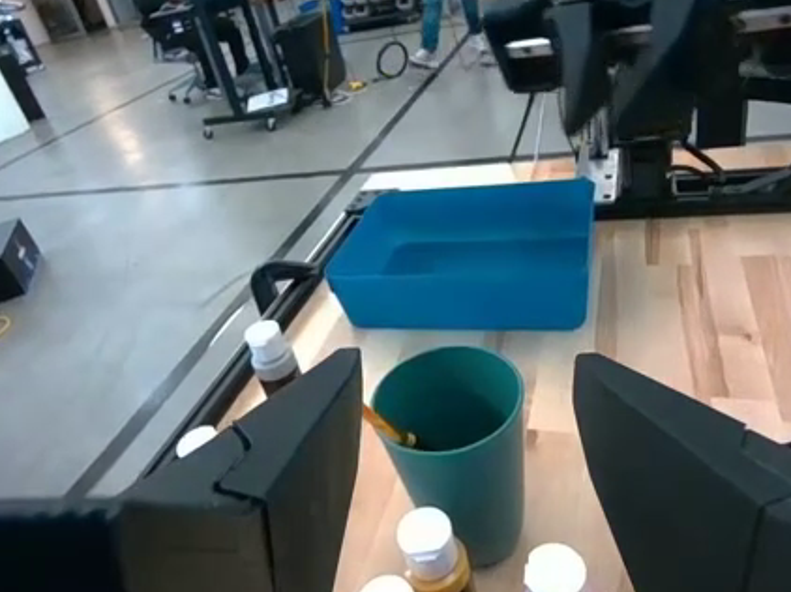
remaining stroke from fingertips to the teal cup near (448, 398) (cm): 23
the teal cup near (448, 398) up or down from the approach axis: down
